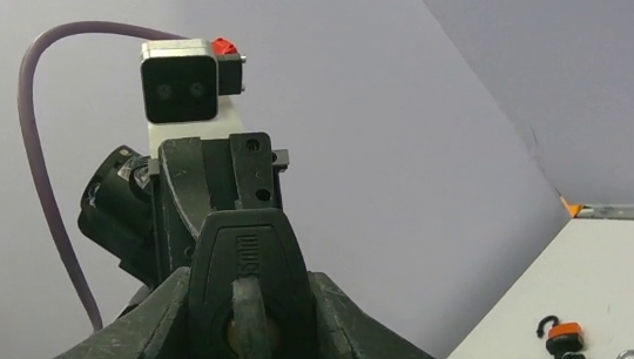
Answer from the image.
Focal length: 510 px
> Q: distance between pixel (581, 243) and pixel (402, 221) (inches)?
12.1
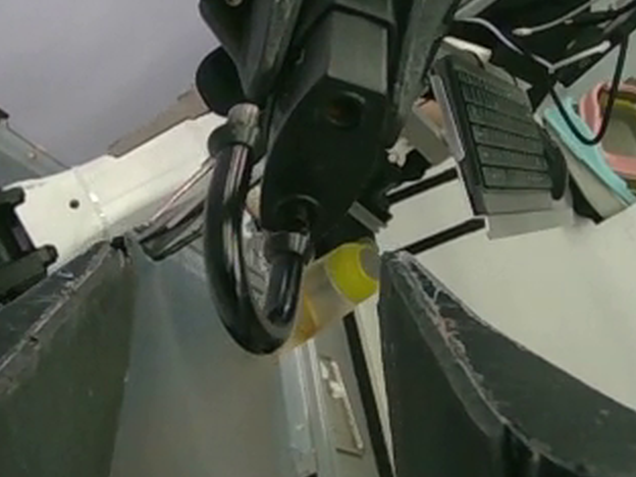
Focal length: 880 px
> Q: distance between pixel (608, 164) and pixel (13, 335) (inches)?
113.3
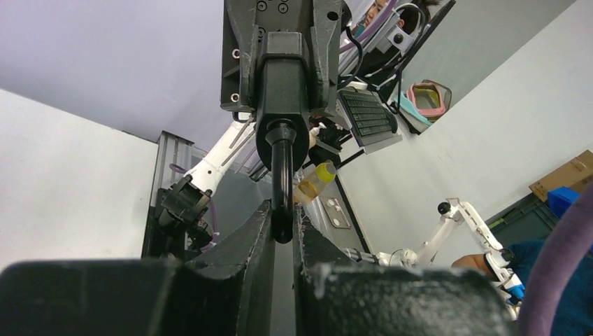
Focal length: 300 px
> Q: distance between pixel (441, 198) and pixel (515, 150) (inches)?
22.6
